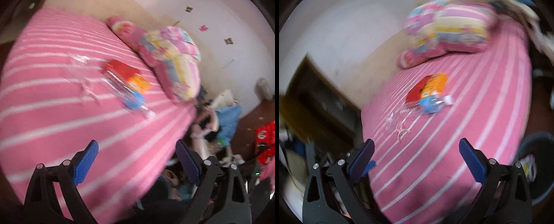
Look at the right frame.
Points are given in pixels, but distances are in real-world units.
The direct distance between pixel (336,46) and pixel (465,42) works out to 1866 mm.
The 3D distance between pixel (487,55) and pixel (504,102) comes to 298 mm.
Relative to the camera, pixel (336,46) sits at a depth of 1122 mm.
